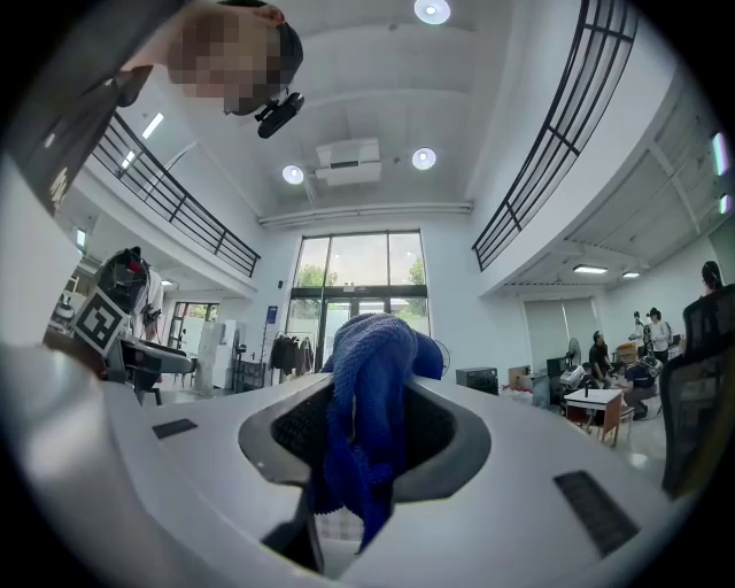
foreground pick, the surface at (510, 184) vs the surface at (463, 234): the surface at (510, 184)
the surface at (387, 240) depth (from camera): 4.76m
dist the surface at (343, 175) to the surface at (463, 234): 3.47m
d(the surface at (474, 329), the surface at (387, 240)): 3.18m
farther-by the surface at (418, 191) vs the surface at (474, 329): 1.28m
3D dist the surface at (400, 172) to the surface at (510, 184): 2.87m
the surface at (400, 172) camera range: 4.23m
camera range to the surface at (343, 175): 3.81m
